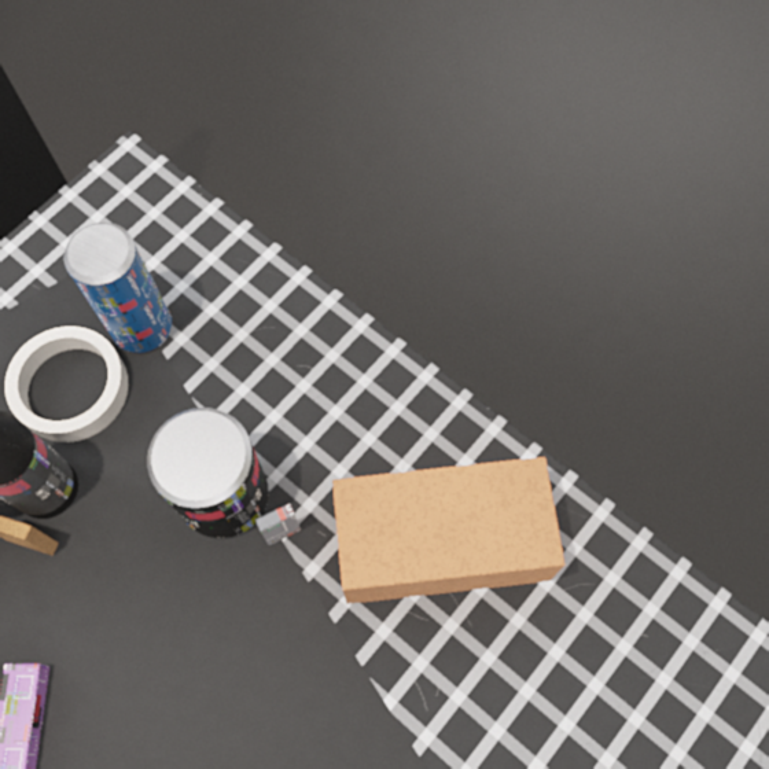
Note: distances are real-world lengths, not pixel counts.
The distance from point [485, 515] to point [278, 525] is 15.7cm.
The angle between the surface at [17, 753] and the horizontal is 0°.
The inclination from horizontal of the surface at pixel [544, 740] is 0°.
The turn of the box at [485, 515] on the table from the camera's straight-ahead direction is 84°.
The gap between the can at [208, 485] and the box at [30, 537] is 10.0cm.
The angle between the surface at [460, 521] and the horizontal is 0°.
